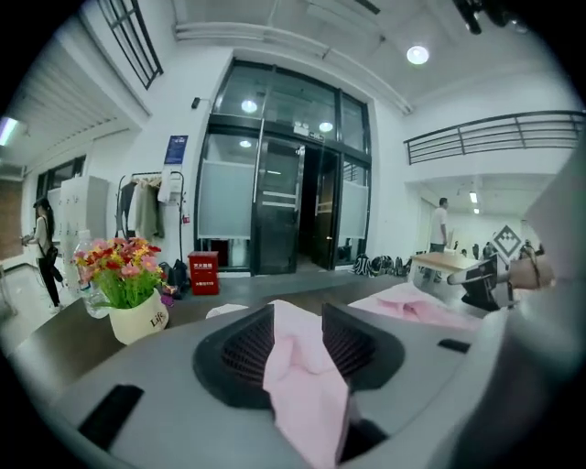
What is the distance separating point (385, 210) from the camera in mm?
2894

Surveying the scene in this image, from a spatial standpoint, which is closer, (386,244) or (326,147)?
(326,147)

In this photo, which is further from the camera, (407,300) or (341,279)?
(341,279)

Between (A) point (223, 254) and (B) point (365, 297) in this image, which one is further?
(A) point (223, 254)

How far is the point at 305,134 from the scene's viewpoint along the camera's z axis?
2223mm

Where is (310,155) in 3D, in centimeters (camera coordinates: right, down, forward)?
(30.8, -164.0, 257.4)

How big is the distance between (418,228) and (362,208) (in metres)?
2.524

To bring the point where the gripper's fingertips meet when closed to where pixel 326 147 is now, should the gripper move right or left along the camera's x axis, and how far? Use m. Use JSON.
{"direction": "right", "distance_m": 0.603}

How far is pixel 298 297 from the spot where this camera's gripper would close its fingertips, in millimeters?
330

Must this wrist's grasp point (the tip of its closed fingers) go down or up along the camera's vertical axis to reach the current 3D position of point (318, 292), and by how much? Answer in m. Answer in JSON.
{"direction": "down", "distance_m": 0.139}

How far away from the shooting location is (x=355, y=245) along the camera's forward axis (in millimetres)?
3247

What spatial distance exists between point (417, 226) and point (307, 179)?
380.0 cm

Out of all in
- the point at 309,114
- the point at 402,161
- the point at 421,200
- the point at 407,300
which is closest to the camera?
the point at 407,300

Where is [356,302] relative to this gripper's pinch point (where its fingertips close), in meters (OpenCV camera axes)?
(0.163, 0.135, 0.239)

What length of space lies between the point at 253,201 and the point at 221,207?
0.541 metres

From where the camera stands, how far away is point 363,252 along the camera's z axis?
3179 millimetres

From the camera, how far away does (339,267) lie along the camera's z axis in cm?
292.4

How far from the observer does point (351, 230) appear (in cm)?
303.0

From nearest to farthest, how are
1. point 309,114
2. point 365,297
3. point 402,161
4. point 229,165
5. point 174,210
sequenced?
1. point 365,297
2. point 174,210
3. point 229,165
4. point 309,114
5. point 402,161

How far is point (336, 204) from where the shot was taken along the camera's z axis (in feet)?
8.888

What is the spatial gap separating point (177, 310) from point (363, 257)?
9.761ft

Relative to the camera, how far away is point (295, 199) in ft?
7.957

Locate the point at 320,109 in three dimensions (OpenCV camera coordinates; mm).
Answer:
(545, -2843, 2446)

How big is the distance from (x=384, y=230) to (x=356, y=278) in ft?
4.524

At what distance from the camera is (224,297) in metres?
1.568

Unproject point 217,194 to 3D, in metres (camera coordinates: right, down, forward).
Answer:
(-1.265, -0.667, 2.019)

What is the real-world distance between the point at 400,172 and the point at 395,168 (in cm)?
27.4
